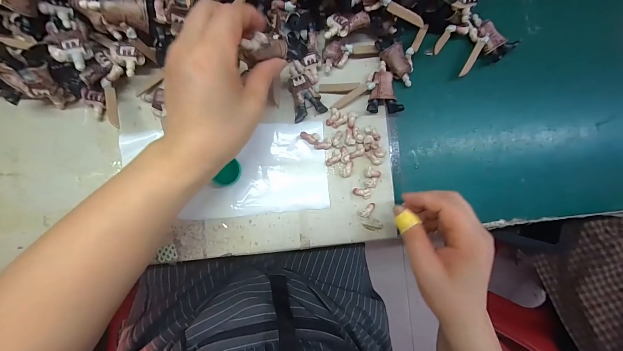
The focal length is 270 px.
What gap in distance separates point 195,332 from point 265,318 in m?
0.094

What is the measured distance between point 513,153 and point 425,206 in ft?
0.543

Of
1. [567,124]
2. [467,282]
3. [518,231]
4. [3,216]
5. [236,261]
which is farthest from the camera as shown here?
[518,231]

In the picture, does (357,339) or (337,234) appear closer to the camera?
(337,234)

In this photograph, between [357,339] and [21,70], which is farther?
[357,339]

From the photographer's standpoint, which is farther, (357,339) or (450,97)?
(357,339)

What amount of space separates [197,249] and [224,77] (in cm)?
18.7

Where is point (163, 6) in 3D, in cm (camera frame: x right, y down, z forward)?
(-12.4, -14.1, 22.2)

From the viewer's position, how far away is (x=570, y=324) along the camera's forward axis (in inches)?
20.51

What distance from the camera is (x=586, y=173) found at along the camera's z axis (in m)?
0.321

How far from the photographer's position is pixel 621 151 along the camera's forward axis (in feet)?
1.052

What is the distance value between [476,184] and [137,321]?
48.8 cm

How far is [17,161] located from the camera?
27.0 centimetres

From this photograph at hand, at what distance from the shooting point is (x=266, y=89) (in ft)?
0.705

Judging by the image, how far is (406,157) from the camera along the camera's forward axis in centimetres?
31.1

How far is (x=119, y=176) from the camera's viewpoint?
19.5cm

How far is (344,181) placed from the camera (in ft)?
0.987

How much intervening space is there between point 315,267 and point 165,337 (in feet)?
0.760

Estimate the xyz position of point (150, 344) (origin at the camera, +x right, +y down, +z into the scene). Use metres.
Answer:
(-0.222, 0.232, 0.367)

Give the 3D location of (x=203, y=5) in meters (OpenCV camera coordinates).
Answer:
(-0.075, -0.118, 0.185)

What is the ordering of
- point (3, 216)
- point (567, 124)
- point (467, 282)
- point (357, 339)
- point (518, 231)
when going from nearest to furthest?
point (467, 282)
point (3, 216)
point (567, 124)
point (357, 339)
point (518, 231)

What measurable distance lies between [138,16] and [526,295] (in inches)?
53.87

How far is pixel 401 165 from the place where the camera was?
310 mm
